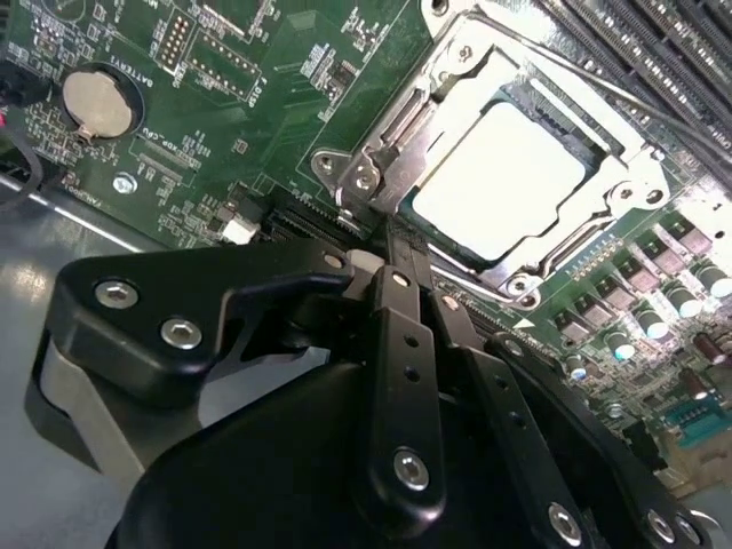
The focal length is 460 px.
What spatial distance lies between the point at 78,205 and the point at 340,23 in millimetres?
110

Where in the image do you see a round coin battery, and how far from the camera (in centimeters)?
[97, 102], 13.4 centimeters

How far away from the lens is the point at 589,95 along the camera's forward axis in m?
0.132

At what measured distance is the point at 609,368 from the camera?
19.9 centimetres

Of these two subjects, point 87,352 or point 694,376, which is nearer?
point 87,352

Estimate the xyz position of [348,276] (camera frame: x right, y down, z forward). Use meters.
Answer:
(-0.004, 0.001, 0.114)

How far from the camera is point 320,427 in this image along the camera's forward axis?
0.074 metres

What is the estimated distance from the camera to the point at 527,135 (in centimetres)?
13.4

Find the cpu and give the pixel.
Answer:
[503,189]

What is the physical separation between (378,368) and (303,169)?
8.8 centimetres

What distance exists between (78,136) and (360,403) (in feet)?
0.408

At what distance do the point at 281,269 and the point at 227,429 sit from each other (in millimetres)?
43

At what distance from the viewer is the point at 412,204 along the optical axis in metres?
0.148

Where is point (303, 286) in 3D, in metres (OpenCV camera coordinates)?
(-0.014, 0.004, 0.104)

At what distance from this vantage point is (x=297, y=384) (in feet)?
0.265

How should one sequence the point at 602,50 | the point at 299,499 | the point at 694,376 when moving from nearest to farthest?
the point at 299,499 < the point at 602,50 < the point at 694,376

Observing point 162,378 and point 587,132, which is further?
point 587,132

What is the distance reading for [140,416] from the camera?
0.069m

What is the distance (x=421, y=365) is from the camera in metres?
0.090
